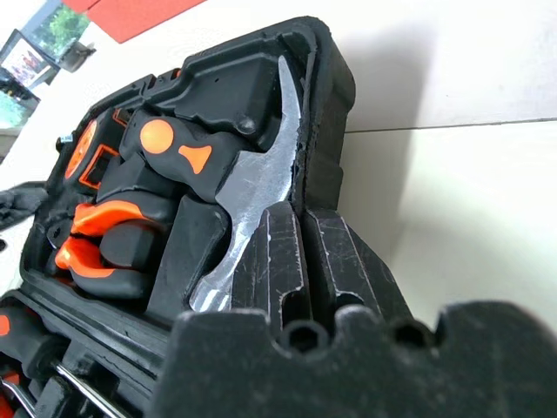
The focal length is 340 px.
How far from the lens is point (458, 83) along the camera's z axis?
5.46 inches

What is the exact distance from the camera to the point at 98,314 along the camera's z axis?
0.151 metres

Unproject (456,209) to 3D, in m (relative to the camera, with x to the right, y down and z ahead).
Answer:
(0.063, 0.001, 0.118)

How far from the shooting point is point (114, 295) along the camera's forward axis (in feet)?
0.494

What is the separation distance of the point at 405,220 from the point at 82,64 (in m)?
0.598

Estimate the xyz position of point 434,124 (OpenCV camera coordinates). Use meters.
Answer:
(0.064, -0.033, 0.137)

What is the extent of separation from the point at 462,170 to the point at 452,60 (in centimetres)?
5.5

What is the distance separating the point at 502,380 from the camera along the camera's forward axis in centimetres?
3.9

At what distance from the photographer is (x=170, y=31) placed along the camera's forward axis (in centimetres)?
36.3

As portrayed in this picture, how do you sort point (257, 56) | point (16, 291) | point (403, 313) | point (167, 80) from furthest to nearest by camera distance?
point (16, 291) > point (167, 80) > point (257, 56) > point (403, 313)

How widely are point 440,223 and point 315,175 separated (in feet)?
0.162

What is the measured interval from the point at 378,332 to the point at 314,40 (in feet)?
0.333

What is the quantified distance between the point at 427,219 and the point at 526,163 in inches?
1.40

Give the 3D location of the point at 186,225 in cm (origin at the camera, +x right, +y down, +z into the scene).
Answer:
(-3.5, 0.7, 13.8)

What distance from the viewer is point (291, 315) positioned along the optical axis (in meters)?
0.061

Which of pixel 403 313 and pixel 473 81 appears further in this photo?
pixel 473 81

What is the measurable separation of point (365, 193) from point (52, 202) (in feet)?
0.764

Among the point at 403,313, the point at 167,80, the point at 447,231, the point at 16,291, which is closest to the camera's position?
the point at 403,313

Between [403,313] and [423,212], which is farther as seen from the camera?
[423,212]

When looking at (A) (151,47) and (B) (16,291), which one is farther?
(A) (151,47)

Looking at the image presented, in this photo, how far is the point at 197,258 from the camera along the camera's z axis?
0.412ft

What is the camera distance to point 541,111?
0.117 m

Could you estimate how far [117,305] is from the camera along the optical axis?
148mm
